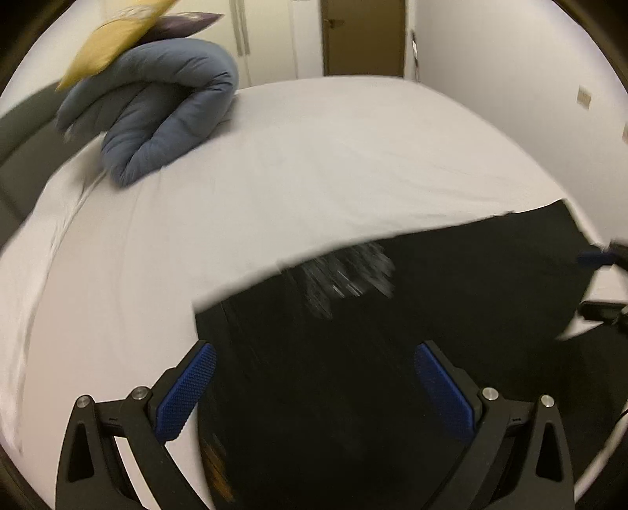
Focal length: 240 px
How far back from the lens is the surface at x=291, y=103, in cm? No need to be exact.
Depth: 67 cm.
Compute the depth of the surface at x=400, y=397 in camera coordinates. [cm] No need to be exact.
19 cm from the camera.
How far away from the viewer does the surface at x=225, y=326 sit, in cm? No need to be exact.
22 cm, roughly.
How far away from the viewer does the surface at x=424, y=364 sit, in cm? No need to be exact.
9 cm.
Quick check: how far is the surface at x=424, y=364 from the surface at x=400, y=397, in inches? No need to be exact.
Just about 5 in.
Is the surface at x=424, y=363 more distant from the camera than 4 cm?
yes
